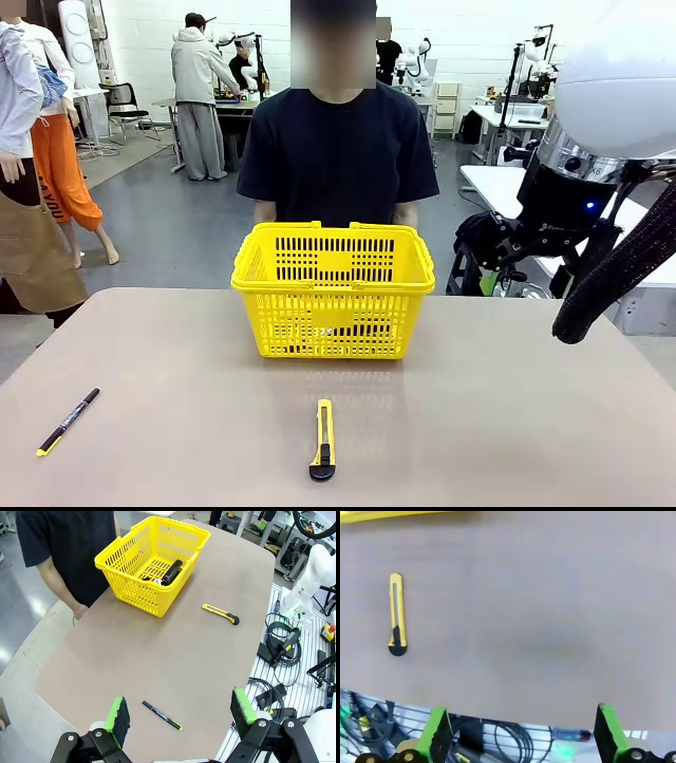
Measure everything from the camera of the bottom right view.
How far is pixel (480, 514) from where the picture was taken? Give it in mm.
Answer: Maybe 389 mm.
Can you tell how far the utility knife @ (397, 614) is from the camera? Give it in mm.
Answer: The utility knife @ (397, 614) sits about 437 mm away.
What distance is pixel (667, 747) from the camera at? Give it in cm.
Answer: Looks like 137.9 cm.
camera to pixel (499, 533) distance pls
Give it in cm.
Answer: Roughly 39.2 cm from the viewpoint.
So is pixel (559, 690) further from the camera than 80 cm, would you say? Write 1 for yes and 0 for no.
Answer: 0
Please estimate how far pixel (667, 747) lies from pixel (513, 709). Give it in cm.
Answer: 147.5 cm or so.
